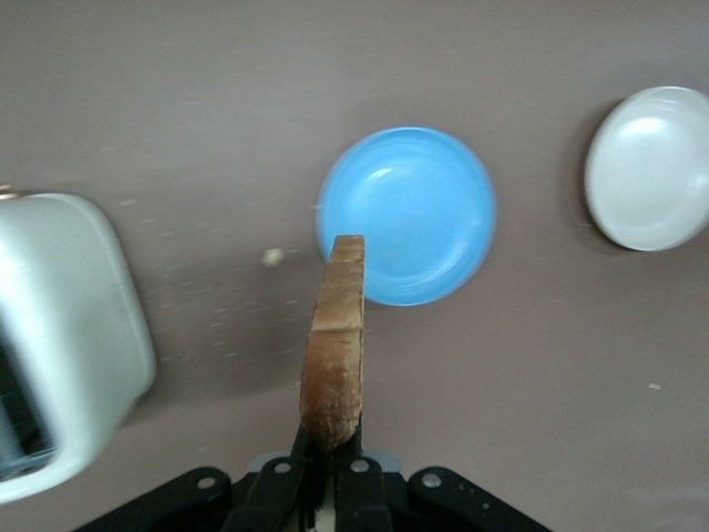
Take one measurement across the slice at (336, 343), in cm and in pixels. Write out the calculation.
Actual size ~ 1.9 cm
Edges: (307, 342), (361, 344)
Apparent size = sqrt((361 - 307)**2 + (344 - 342)**2) = 54 px
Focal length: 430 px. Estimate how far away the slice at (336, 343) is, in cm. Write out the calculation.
Depth = focal length * actual size / apparent size = 430 * 1.9 / 54 = 15.1 cm
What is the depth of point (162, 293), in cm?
46.8
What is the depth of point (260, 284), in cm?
48.7
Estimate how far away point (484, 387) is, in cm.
57.1
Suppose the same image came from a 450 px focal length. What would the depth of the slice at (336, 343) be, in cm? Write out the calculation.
Depth = focal length * actual size / apparent size = 450 * 1.9 / 54 = 15.8 cm
